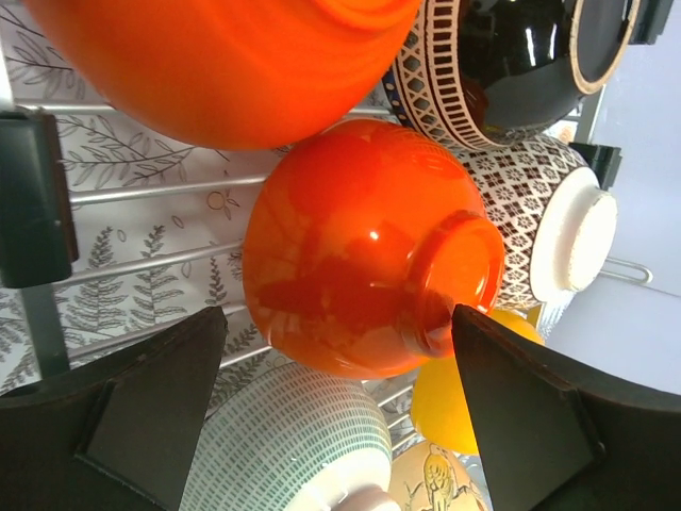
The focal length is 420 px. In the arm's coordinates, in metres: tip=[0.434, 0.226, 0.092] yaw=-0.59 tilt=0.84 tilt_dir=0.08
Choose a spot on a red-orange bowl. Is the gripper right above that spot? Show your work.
Red-orange bowl: pixel (362, 257)
Going straight down, the gripper lands at: (337, 313)
Offset right in the image ≈ 0.001 m
Offset up in the image ≈ 0.026 m
Image right, in the arm's axes = (cos(yaw), sin(yaw)) = (cos(-0.59), sin(-0.59)) = (0.831, -0.556)
Image up, in the arm's axes = (-sin(yaw), cos(yaw)) = (0.556, 0.831)
Move = offset right · image right + offset up · image up = 0.001 · (0.831, -0.556) + 0.026 · (0.556, 0.831) = (0.015, 0.021) m
Goal = tip + move = (0.434, 0.226) + (0.015, 0.021) = (0.449, 0.247) m
Distance to move = √(0.015² + 0.021²) = 0.026 m
Lined up (within 0.02 m)? 0.026 ≥ 0.02, so no
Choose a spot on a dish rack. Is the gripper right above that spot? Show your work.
Dish rack: pixel (150, 194)
Going straight down, the gripper lands at: (337, 313)
Offset right in the image ≈ -0.035 m
Offset up in the image ≈ 0.036 m
Image right, in the arm's axes = (cos(yaw), sin(yaw)) = (cos(-0.59), sin(-0.59)) = (0.831, -0.556)
Image up, in the arm's axes = (-sin(yaw), cos(yaw)) = (0.556, 0.831)
Move = offset right · image right + offset up · image up = -0.035 · (0.831, -0.556) + 0.036 · (0.556, 0.831) = (-0.009, 0.049) m
Goal = tip + move = (0.434, 0.226) + (-0.009, 0.049) = (0.425, 0.275) m
Distance to move = √((-0.009)² + 0.049²) = 0.050 m
Lined up (within 0.02 m)? 0.050 ≥ 0.02, so no
